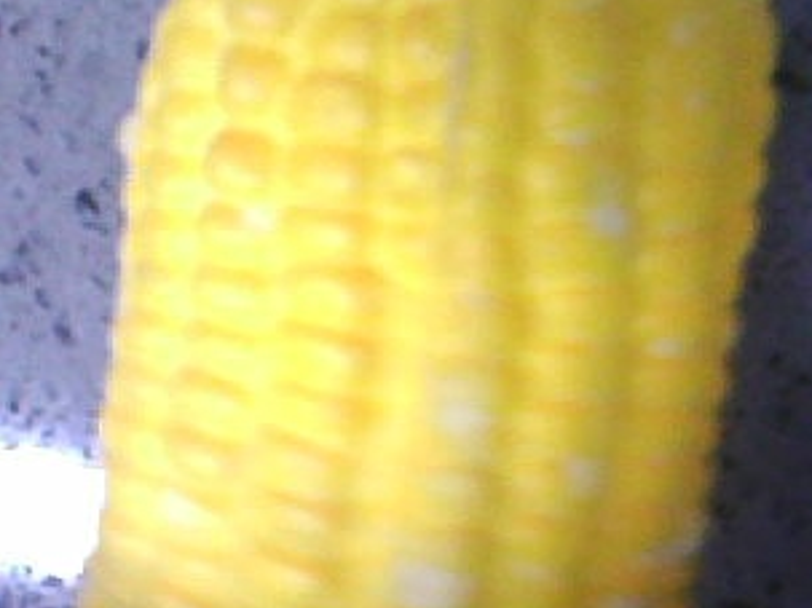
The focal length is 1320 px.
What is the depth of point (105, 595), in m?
0.10
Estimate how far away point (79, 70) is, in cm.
14.1
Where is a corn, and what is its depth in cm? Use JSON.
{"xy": [438, 397], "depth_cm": 9.3}
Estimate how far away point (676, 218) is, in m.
0.10
